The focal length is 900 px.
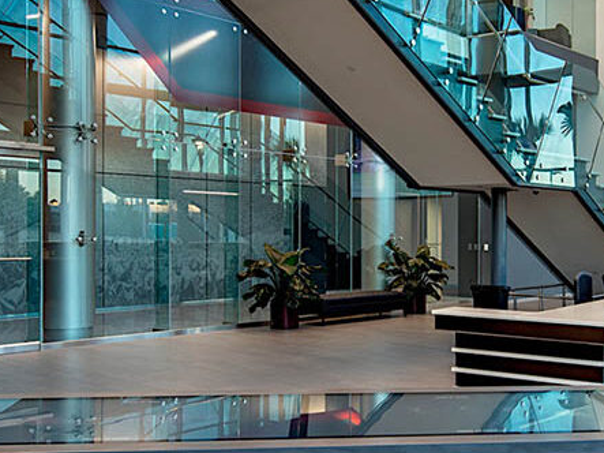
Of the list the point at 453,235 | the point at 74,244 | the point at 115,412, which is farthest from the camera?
the point at 453,235

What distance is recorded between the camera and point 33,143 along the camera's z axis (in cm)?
1078

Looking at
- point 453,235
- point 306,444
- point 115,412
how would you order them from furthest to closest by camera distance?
1. point 453,235
2. point 115,412
3. point 306,444

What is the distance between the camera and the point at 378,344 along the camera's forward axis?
1043 centimetres

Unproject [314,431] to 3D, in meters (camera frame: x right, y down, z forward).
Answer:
(0.04, 0.56, 2.53)

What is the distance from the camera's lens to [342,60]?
29.3 feet

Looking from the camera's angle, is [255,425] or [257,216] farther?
[257,216]

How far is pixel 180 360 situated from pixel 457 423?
7.23m

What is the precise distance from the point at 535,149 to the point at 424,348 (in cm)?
252

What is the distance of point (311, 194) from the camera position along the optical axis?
44.9 feet

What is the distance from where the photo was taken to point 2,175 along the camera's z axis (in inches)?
418

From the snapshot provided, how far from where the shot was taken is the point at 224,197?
12632 millimetres

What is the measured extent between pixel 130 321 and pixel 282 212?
9.22 feet

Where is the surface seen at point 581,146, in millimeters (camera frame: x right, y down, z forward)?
(3304, -939, 10313)

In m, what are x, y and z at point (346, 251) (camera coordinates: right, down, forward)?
(0.74, 0.39, 14.26)

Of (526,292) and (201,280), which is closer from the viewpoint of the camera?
(526,292)

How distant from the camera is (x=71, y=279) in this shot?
11.2 meters

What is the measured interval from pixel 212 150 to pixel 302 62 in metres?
3.51

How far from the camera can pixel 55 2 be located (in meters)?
11.0

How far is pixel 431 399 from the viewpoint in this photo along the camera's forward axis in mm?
2960

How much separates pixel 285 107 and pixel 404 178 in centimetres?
347

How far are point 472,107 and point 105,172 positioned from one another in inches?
190

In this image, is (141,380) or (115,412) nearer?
(115,412)
